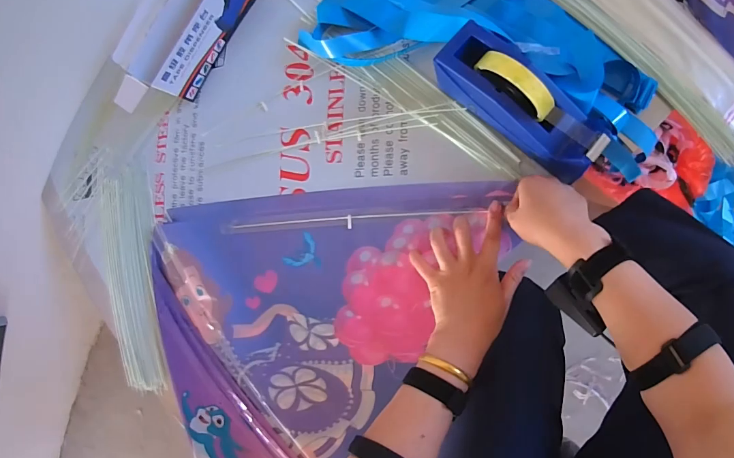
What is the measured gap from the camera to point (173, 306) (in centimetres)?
60.2

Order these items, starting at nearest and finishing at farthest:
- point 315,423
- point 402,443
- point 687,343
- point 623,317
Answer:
point 687,343 → point 623,317 → point 402,443 → point 315,423

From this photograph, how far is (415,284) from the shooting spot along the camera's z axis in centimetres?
51.6

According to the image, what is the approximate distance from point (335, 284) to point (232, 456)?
344 millimetres

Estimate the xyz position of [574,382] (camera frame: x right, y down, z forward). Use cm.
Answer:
(48.9, 37.0, 86.8)

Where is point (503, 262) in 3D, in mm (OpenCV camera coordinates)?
(161, 39, 479)

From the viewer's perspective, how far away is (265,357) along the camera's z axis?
568mm

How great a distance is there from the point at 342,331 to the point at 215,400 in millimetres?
251

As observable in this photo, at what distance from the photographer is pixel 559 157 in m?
0.404

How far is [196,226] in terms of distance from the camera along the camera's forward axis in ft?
1.918

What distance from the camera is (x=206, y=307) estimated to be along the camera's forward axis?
0.582 meters

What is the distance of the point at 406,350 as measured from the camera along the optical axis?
0.518 meters

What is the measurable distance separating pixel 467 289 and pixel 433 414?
0.464ft

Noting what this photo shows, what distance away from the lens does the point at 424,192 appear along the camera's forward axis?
496 mm

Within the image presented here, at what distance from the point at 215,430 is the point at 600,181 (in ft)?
2.788

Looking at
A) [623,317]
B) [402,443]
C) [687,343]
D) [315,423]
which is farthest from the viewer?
[315,423]

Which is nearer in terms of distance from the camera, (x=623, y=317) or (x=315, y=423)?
(x=623, y=317)

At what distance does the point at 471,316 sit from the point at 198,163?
17.87 inches

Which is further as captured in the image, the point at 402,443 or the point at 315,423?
the point at 315,423

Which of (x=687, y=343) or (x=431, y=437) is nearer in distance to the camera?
(x=687, y=343)

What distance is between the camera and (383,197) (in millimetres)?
510

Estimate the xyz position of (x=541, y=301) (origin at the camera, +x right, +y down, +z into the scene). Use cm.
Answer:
(20.2, 8.4, 45.5)

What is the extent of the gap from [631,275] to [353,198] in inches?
13.23
